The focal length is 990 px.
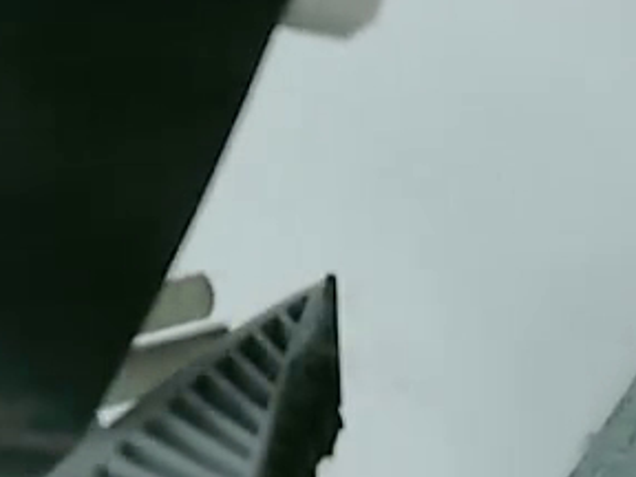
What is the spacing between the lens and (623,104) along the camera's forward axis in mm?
615

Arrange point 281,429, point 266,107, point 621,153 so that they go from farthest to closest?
1. point 621,153
2. point 266,107
3. point 281,429

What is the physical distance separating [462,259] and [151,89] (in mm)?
522

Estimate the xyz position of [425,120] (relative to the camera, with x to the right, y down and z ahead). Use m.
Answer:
(0.062, -0.069, 0.579)

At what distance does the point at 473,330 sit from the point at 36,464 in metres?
0.502

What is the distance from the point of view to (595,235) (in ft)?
1.979

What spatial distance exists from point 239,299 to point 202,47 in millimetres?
483

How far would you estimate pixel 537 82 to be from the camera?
600mm

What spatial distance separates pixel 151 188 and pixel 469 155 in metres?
0.523

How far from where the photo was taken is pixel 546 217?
1.954 feet

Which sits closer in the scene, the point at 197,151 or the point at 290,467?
the point at 197,151

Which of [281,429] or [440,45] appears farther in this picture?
[440,45]

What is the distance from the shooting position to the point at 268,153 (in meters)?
0.553

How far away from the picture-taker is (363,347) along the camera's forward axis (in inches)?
22.10

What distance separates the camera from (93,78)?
0.066m

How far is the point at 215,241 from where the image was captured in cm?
54.4

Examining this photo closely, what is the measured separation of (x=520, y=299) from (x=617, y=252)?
73 mm

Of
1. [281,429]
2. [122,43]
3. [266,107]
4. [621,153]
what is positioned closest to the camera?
[122,43]

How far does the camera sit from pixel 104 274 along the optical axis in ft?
0.257

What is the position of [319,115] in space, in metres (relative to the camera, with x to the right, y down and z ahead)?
(0.000, -0.069, 0.562)

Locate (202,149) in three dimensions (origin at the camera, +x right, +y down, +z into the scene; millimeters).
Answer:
(-8, -6, 71)

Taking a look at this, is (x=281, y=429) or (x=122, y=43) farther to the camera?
(x=281, y=429)
